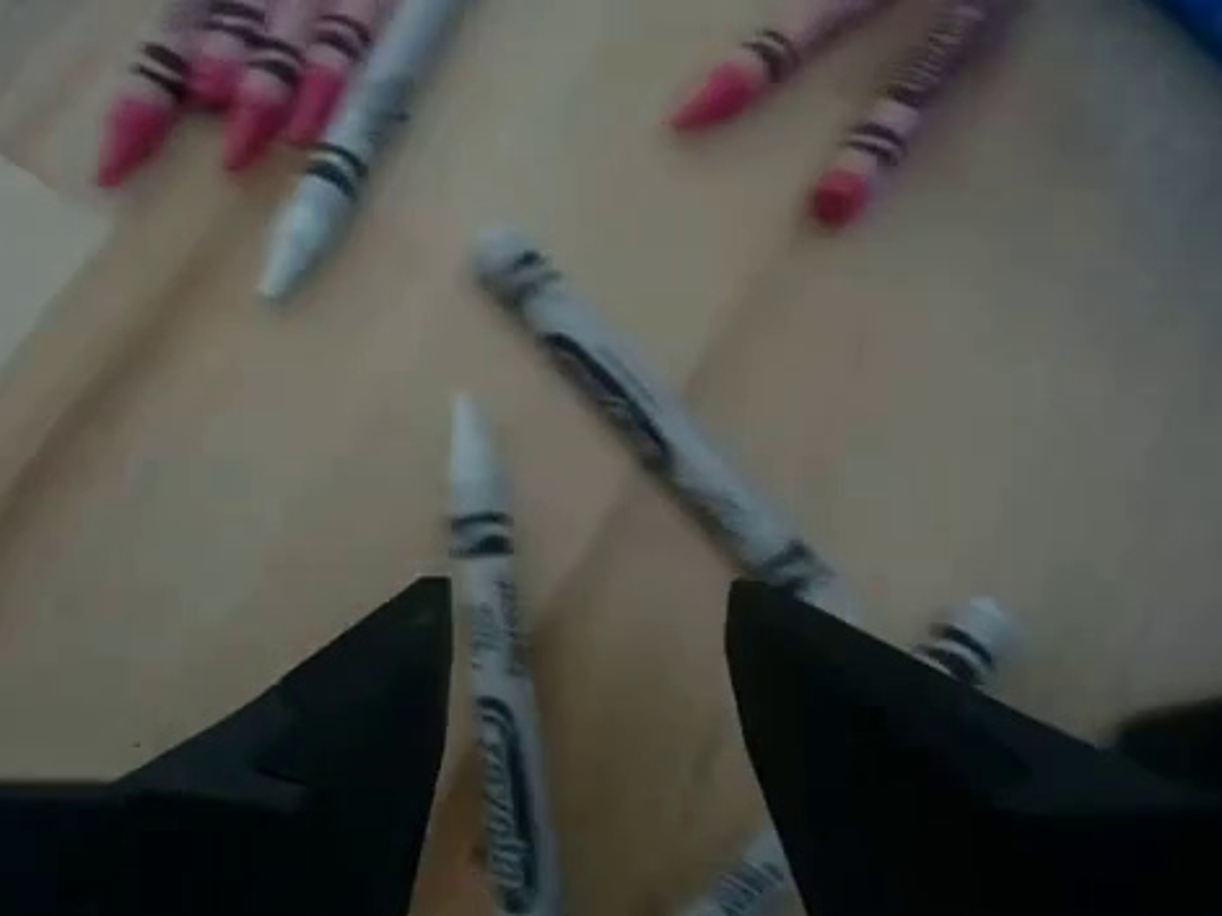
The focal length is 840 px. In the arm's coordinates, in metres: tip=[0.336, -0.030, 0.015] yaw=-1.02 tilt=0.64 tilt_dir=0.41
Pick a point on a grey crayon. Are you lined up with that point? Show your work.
Grey crayon: pixel (494, 701)
Going straight down, the gripper lands at: (572, 634)
Offset right in the picture ≈ -0.012 m
Offset up in the picture ≈ -0.009 m
Picture right, in the arm's axes = (cos(yaw), sin(yaw)) = (cos(-1.02), sin(-1.02)) = (0.523, -0.852)
Picture up, in the arm's axes = (-sin(yaw), cos(yaw)) = (0.852, 0.523)
Move = offset right × picture right + offset up × picture up = -0.012 × (0.523, -0.852) + (-0.009) × (0.852, 0.523) = (-0.014, 0.006) m
New position = tip + move = (0.336, -0.030) + (-0.014, 0.006) = (0.322, -0.024) m
Length of the move = √((-0.014)² + 0.006²) = 0.015 m
Lined up (within 0.02 m)? 0.015 < 0.02, so yes
